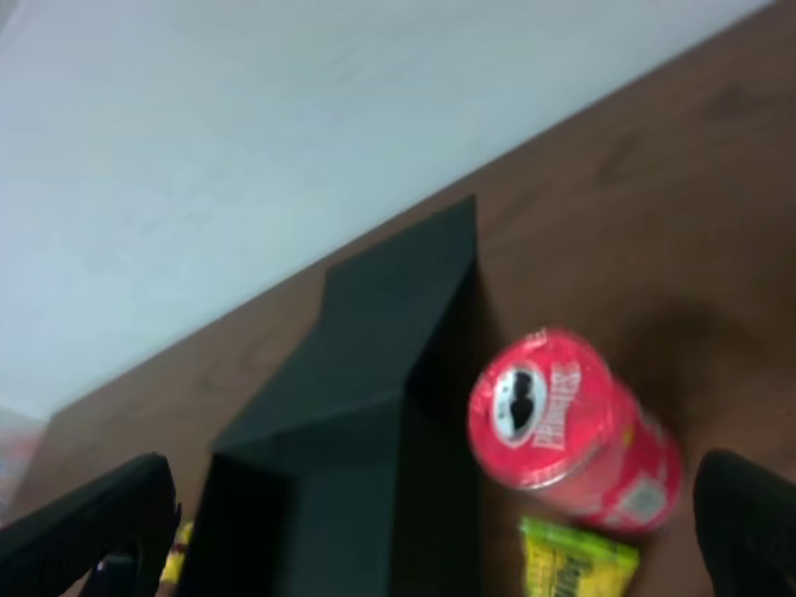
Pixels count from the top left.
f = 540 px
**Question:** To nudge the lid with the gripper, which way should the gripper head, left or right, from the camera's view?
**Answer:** right

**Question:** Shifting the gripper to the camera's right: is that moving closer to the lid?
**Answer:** yes

